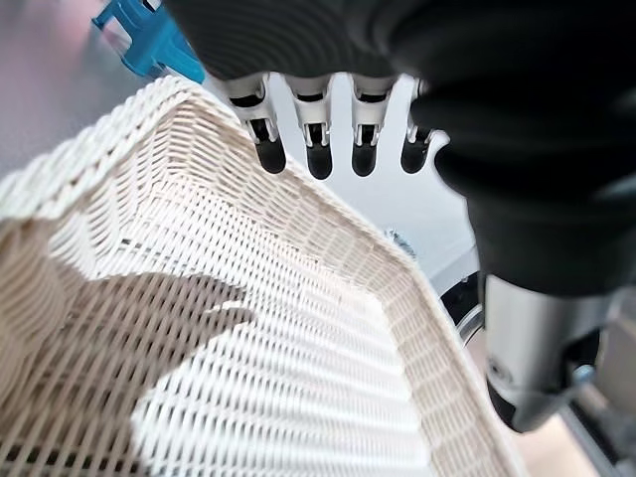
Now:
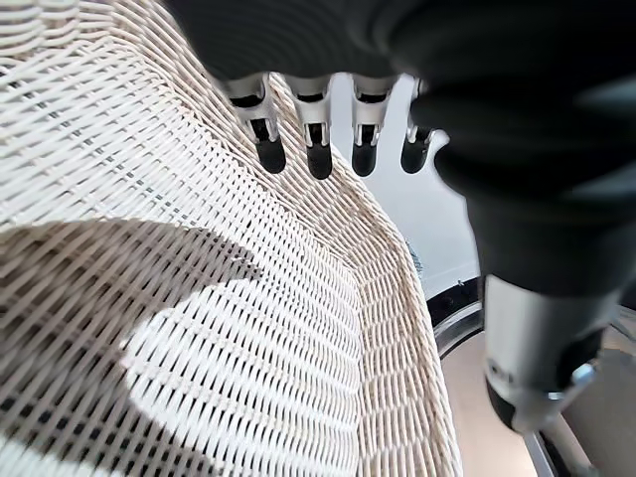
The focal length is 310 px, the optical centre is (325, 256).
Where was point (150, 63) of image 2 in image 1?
[197, 177]
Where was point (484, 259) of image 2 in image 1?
on the gripper
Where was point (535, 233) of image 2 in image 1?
on the gripper
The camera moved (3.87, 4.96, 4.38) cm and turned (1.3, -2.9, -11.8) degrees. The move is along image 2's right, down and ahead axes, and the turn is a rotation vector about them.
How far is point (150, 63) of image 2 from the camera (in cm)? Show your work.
Same point in image 1: (197, 177)
Lens distortion: small
Without the rotation = (197, 177) rotated by (-1.3, 2.9, 11.8) degrees = (233, 163)
Disparity in y = 163 − 63 = 100 px
Pixels from centre = 163 − 256 = -93 px
Depth = (focal length × move down − pixels from centre × move ahead) / disparity = (310 × 4.96 − (-93) × 4.38) / 100 = (1537.6 − (-407.34)) / 100 = 1944.94 / 100 = 19.4 cm
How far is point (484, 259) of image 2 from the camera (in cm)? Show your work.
Same point in image 1: it moves with the camera, so can't triangulate
Depth by eye ≈ 6.5 cm
